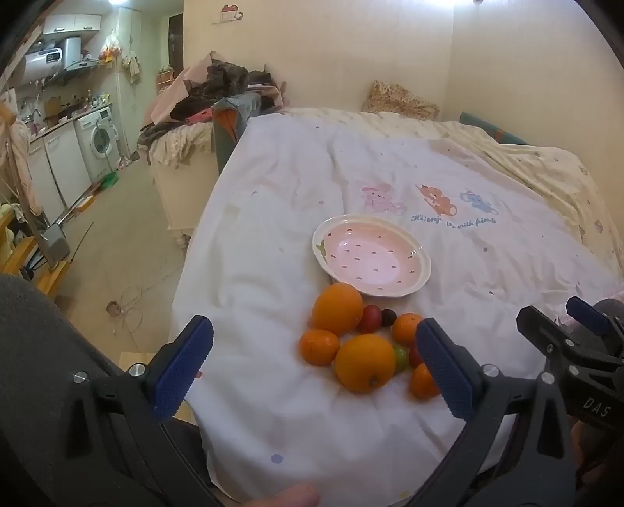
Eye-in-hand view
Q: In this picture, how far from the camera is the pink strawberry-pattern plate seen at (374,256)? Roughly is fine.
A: 41 cm
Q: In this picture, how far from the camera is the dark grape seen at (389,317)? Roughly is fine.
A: 29 cm
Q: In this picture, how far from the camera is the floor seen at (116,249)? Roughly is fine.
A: 105 cm
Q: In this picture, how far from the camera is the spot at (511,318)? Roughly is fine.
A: 28 cm
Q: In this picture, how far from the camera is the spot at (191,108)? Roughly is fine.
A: 68 cm
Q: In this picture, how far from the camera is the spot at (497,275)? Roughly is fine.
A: 36 cm
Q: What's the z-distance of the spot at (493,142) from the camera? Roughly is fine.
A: 93 cm
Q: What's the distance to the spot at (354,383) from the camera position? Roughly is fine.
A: 20 cm
